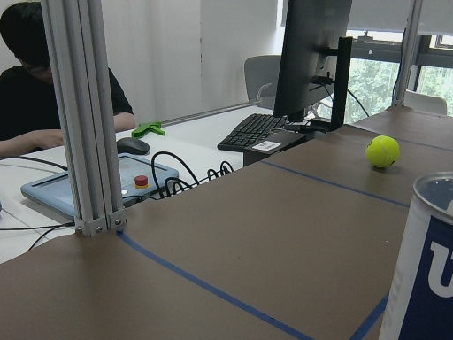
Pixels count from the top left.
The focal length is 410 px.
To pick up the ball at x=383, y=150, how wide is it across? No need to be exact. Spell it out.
Seven centimetres.

